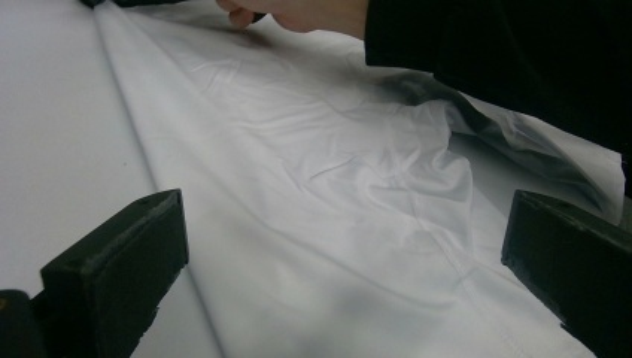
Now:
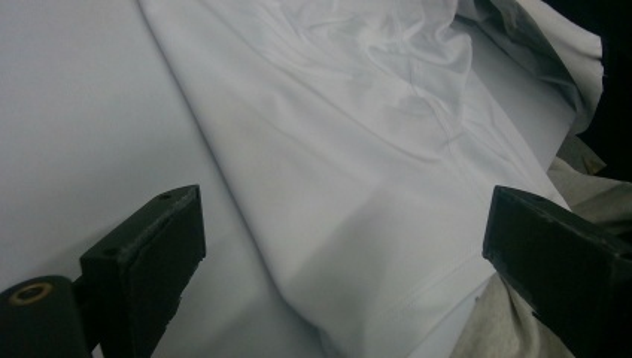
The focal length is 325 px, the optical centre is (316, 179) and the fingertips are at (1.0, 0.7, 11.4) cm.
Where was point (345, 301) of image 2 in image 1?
out of view
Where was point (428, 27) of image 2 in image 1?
[425, 156]
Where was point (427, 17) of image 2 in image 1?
[422, 144]
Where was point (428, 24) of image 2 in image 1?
[424, 152]
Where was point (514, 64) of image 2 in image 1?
[522, 171]
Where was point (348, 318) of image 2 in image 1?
out of view
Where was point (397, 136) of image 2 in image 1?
[406, 283]
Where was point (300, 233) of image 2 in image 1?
out of view
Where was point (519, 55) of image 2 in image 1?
[524, 162]
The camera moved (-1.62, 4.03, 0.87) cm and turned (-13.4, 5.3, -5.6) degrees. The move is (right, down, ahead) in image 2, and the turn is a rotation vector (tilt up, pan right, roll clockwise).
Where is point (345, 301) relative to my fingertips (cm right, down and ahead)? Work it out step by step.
Match in image 1: out of view, so can't triangulate
Estimated depth ≈ 12.2 cm
Right of the camera = (x − centre x) × depth / focal length = (345 − 316) × 12.2 / 325 = 1.1 cm
Down from the camera = (y − centre y) × depth / focal length = (301 − 179) × 12.2 / 325 = 4.6 cm
Offset = (right, down, depth) − fingertips = (1.1, 4.6, 12.2) − (1.0, 0.7, 11.4) = (0.1, 3.9, 0.8) cm
Between the fingers? no
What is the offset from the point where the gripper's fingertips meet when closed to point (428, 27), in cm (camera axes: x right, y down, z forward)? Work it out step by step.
Match in image 1: (425, 156)
Lens distortion: small
With the camera's turn undone = (425, 156) rotated by (13.4, -5.3, 5.6) degrees = (402, 88)
Shift in y = 88 − 27 = 61 px
Pixels from centre = 88 − 179 = -91 px
Depth = (focal length × move down − pixels from centre × move ahead) / shift = (325 × 4.03 − (-91) × 0.87) / 61 = (1309.75 − (-79.17)) / 61 = 1388.92 / 61 = 22.8 cm
Right of the camera = (x − centre x) × depth / focal length = (428 − 316) × 22.8 / 325 = 7.9 cm
Down from the camera = (y − centre y) × depth / focal length = (27 − 179) × 22.8 / 325 = -10.7 cm
Offset = (right, down, depth) − fingertips = (7.9, -10.7, 22.8) − (1.0, 0.7, 11.4) = (6.9, -11.4, 11.4) cm
Between the fingers? no
